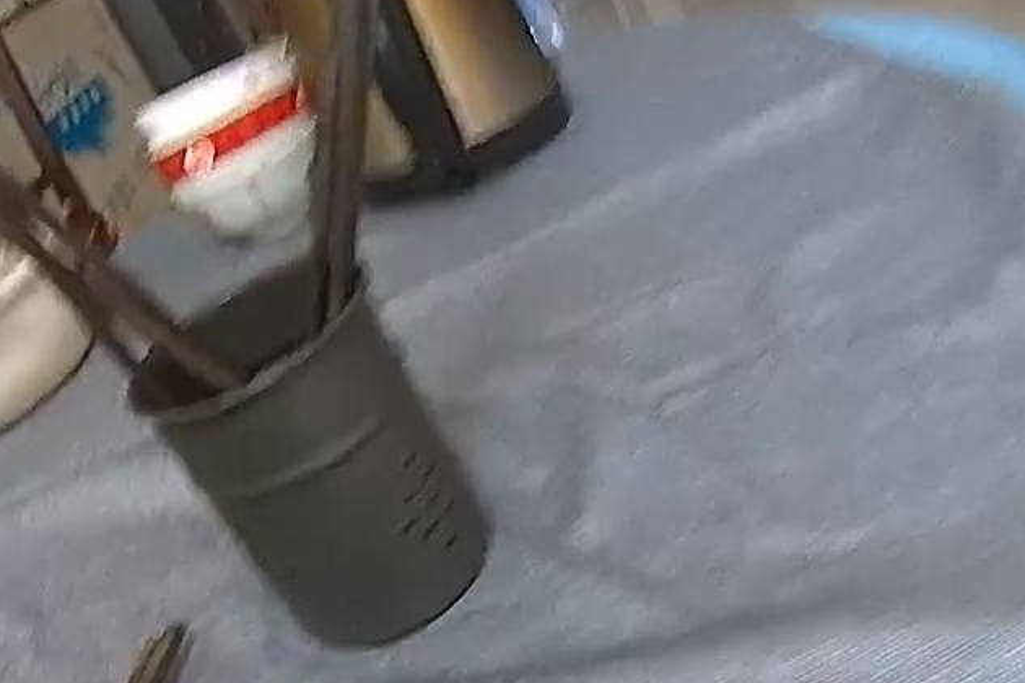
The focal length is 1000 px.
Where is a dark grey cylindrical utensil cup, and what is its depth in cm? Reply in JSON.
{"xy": [324, 462], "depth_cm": 27.2}
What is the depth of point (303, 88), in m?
0.594
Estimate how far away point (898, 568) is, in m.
0.242
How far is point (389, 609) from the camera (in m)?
0.303
